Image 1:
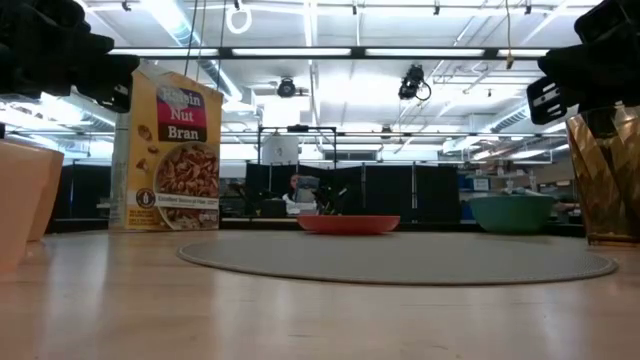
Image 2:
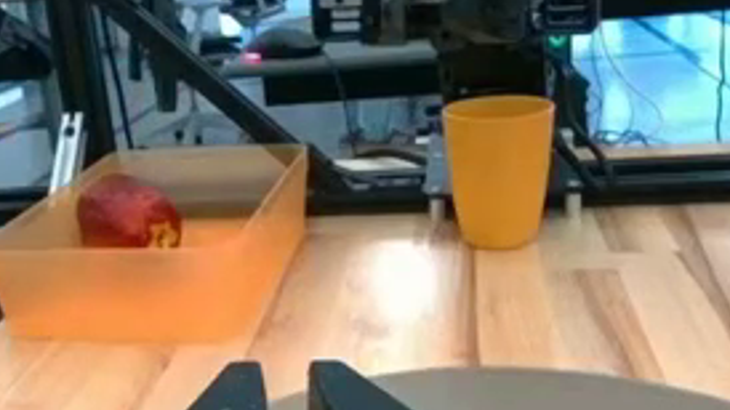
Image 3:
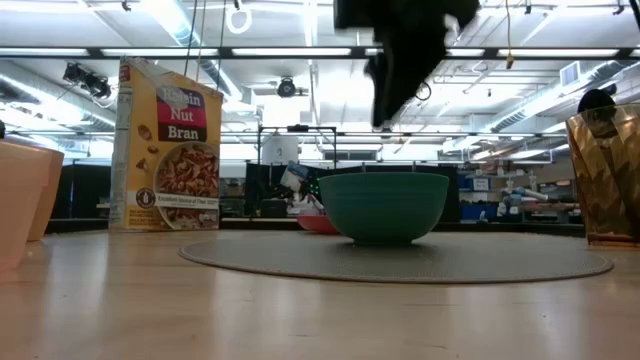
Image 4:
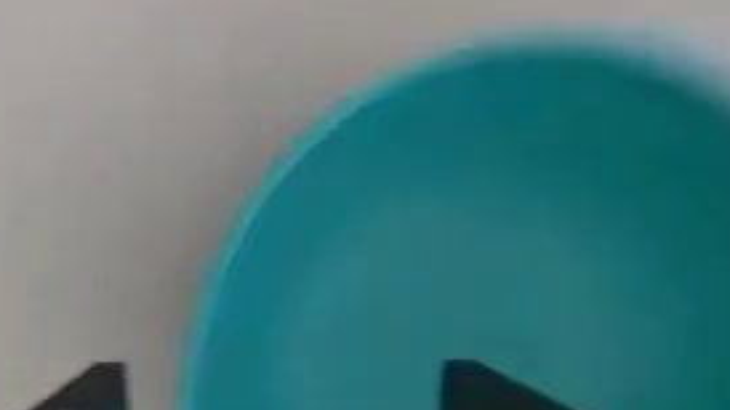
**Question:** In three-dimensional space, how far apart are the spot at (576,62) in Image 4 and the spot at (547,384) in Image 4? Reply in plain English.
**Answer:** Close to 92 millimeters.

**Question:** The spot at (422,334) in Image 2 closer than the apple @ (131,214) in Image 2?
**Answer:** yes

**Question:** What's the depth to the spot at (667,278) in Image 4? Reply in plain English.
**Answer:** Depth: 234 millimeters.

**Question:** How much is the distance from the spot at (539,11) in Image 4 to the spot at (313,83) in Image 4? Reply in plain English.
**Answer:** The distance is about 70 millimeters.

